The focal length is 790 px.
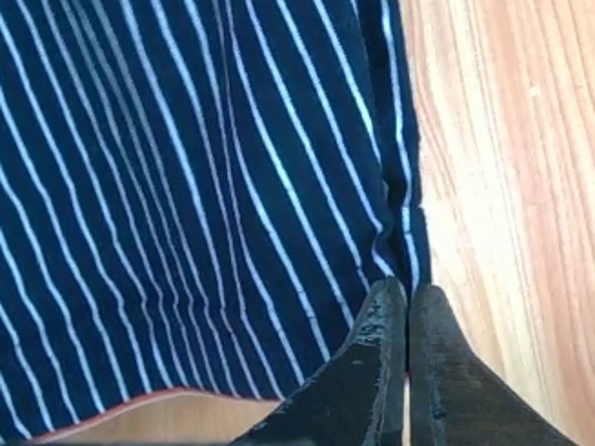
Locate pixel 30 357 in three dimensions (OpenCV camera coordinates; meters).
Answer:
(-0.065, 0.033, 0.206)

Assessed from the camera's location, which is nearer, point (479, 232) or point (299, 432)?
point (299, 432)

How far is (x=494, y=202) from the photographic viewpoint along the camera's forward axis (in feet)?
0.708

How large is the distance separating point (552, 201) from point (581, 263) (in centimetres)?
2.1

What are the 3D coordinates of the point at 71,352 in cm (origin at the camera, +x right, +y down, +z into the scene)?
(-5.5, 3.2, 20.7)

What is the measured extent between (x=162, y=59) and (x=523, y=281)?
0.115 meters

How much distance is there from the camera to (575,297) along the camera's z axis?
8.81 inches

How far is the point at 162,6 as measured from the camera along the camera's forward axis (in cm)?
19.2

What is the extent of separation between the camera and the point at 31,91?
0.196 metres

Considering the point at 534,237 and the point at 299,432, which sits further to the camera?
the point at 534,237

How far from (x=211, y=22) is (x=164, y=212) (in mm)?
47

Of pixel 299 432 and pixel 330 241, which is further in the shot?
pixel 330 241

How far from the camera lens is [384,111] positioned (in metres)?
0.198

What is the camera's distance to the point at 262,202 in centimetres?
19.6

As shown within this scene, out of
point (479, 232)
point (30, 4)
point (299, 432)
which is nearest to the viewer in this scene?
point (299, 432)

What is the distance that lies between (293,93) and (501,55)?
60 millimetres

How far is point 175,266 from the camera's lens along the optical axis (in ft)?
0.664

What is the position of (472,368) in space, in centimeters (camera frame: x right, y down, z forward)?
(2.3, 1.9, 10.1)

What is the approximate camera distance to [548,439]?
7.8 centimetres

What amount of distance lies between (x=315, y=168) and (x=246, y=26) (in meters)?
0.038

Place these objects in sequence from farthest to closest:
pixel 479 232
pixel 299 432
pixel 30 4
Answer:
pixel 479 232, pixel 30 4, pixel 299 432

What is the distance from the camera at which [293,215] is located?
197mm
